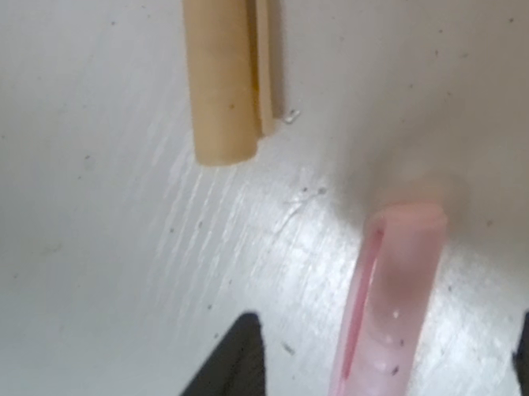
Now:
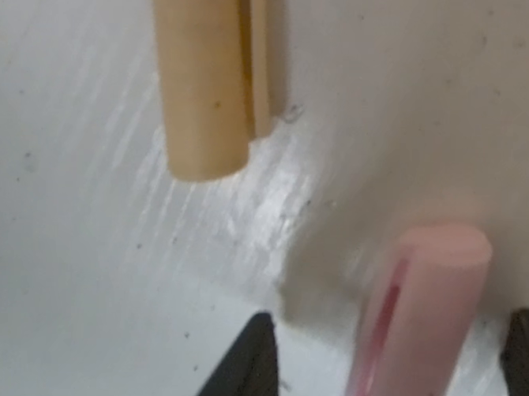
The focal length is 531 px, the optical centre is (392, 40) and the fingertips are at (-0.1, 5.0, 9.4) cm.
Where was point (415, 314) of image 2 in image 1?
[389, 278]
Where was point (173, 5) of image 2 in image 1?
[199, 32]
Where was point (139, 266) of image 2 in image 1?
[172, 246]
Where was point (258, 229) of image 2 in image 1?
[266, 212]
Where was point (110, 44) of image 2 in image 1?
[153, 66]
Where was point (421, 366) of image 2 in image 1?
[395, 318]
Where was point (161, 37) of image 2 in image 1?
[190, 59]
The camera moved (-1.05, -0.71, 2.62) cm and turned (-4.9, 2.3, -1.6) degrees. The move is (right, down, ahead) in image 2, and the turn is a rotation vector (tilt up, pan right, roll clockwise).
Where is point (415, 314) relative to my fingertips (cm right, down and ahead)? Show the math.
Match in image 1: (389, 278)
Lens distortion: small
Without the rotation = (389, 278) rotated by (4.9, -2.3, 1.6) degrees = (362, 225)
Shift in y = 225 - 314 = -89 px
Pixels from centre = 225 - 40 = 185 px
Depth = (focal length × move down - pixels from centre × move ahead) / shift = (531 × (-0.71) - 185 × 2.62) / (-89) = (-377.01 - 484.7) / (-89) = -861.71 / (-89) = 9.7 cm
Right of the camera ≈ 0.4 cm
Down from the camera ≈ 4.7 cm
Offset = (right, down, depth) - fingertips = (0.4, 4.7, 9.7) - (-0.1, 5.0, 9.4) = (0.5, -0.3, 0.3) cm
Between the fingers? yes
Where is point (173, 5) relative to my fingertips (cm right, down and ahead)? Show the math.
Match in image 1: (199, 32)
Lens distortion: small
Without the rotation = (199, 32) rotated by (4.9, -2.3, 1.6) degrees = (174, -20)
Shift in y = -20 - 5 = -25 px
Pixels from centre = -20 - 40 = -60 px
Depth = (focal length × move down - pixels from centre × move ahead) / shift = (531 × (-0.71) - (-60) × 2.62) / (-25) = (-377.01 - (-157.2)) / (-25) = -219.81 / (-25) = 8.8 cm
Right of the camera = (x - centre x) × depth / focal length = (173 - 392) × 8.8 / 531 = -3.6 cm
Down from the camera = (y - centre y) × depth / focal length = (5 - 40) × 8.8 / 531 = -0.6 cm
Offset = (right, down, depth) - fingertips = (-3.6, -0.6, 8.8) - (-0.1, 5.0, 9.4) = (-3.5, -5.6, -0.6) cm
Between the fingers? no
